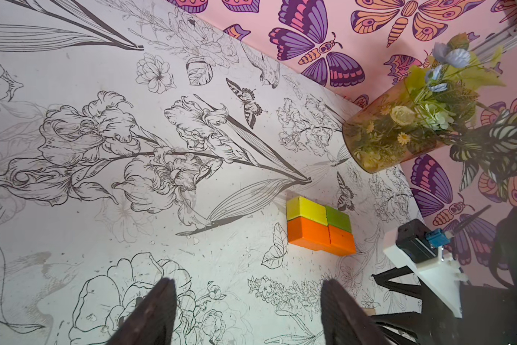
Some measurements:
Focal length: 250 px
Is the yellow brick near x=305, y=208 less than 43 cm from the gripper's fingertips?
Yes.
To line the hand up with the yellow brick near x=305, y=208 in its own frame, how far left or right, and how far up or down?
8.1 cm to the right, then 15.1 cm down.
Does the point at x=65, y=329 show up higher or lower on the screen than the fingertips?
Lower.
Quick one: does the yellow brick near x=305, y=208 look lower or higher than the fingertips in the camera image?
Higher.
